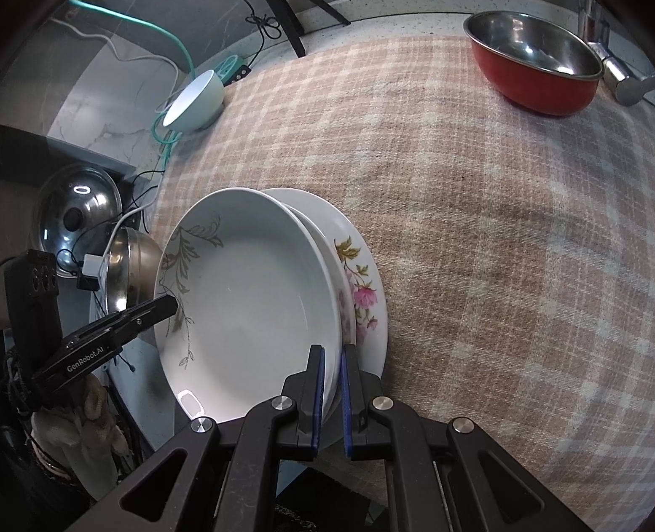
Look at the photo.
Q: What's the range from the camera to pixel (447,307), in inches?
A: I'd say 5.6in.
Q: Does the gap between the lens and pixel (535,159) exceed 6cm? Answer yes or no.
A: yes
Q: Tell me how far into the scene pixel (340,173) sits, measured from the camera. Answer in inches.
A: It's roughly 7.6in from the lens.
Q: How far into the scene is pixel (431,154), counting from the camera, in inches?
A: Pixel (431,154) sits about 6.3in away.
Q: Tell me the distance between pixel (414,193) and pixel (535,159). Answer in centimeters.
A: The distance is about 9.3cm.
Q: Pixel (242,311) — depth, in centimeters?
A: Its depth is about 17.5cm.
